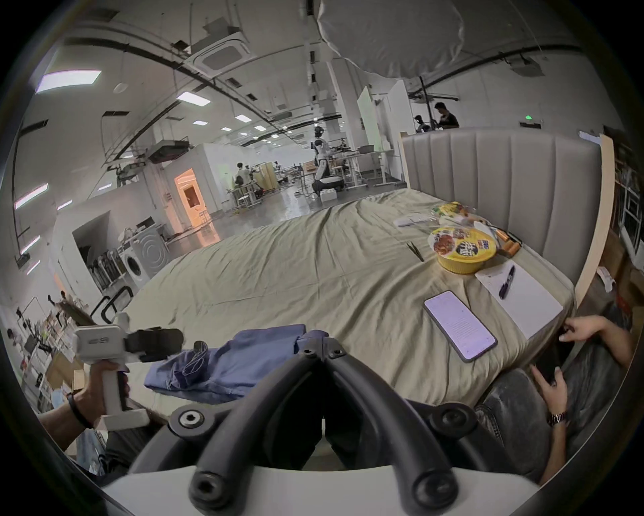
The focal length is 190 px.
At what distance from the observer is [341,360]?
0.081m

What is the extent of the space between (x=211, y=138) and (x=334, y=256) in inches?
331.44

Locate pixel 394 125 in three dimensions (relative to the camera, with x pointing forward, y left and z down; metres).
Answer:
(2.705, -1.282, -2.357)

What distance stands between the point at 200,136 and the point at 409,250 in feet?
28.612

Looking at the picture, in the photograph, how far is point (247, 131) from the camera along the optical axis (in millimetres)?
6151

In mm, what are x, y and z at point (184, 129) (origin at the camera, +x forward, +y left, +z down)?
(5148, 5542, -5142)

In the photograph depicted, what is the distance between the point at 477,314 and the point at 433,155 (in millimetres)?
793

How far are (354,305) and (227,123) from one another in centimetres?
856.5

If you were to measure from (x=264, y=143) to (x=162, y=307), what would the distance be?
7644mm

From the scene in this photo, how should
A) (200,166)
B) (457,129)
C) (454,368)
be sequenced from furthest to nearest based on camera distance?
(200,166)
(457,129)
(454,368)

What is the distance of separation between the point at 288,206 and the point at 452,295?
426.7 centimetres

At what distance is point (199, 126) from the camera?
17.605 ft

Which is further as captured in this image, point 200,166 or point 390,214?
point 200,166

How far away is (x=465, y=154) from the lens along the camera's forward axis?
1.705 feet

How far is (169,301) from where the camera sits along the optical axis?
0.648 metres

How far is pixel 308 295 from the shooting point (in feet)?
1.584

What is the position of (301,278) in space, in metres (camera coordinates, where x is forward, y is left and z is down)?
(0.559, 0.062, 0.061)

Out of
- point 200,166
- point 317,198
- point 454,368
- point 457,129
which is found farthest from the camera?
point 200,166

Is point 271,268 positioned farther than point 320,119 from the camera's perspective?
No

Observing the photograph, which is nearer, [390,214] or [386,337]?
[386,337]

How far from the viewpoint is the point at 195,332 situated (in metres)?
0.442

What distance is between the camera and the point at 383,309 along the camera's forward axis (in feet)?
1.237

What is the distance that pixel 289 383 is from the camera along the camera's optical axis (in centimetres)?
6.6
